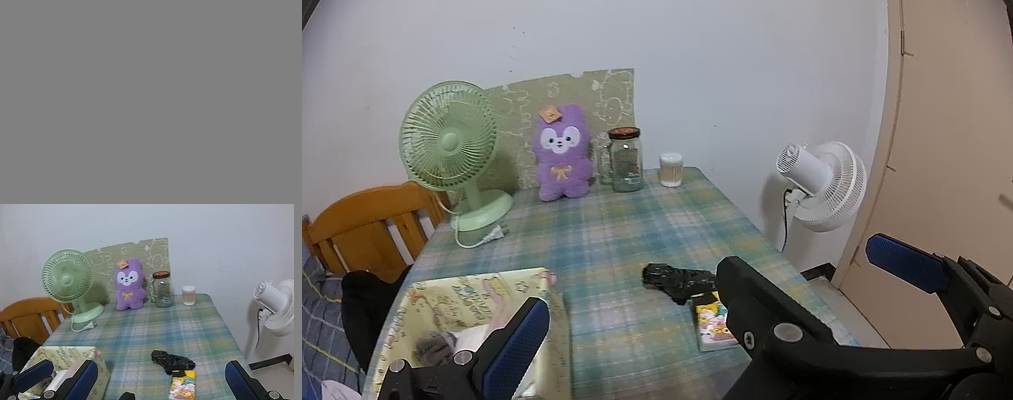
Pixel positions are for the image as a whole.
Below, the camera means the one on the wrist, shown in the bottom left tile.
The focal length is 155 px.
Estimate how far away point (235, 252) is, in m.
0.633
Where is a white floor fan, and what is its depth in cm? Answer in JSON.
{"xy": [278, 306], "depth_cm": 55.1}
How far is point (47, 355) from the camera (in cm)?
33.1
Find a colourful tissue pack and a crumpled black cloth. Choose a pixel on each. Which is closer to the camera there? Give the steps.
Colourful tissue pack: pixel (184, 386), depth ≈ 28.7 cm
Crumpled black cloth: pixel (172, 361), depth ≈ 34.9 cm
Compare the depths: 28.7 < 34.9
Answer: colourful tissue pack
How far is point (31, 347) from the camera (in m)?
0.717
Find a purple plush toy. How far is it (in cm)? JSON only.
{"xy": [128, 285], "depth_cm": 62.4}
